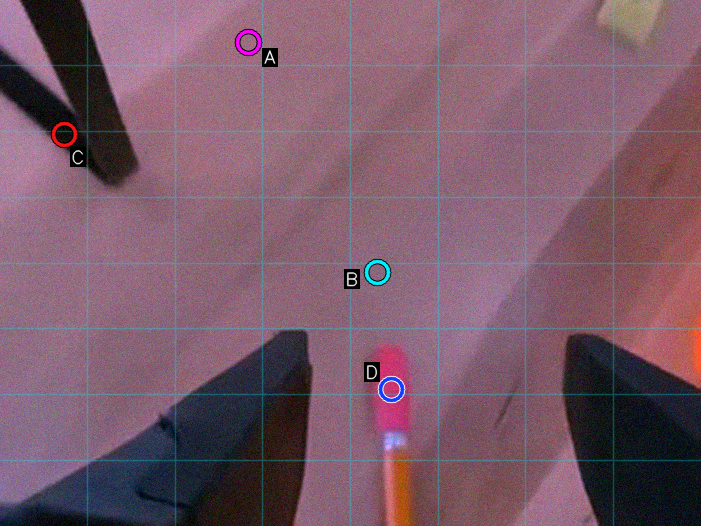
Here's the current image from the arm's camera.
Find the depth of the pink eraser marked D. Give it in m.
0.213 m
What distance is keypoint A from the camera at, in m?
0.236 m
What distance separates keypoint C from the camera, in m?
0.218 m
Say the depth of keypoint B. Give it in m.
0.222 m
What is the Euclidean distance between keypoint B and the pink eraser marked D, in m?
0.036 m
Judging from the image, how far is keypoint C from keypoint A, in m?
0.066 m
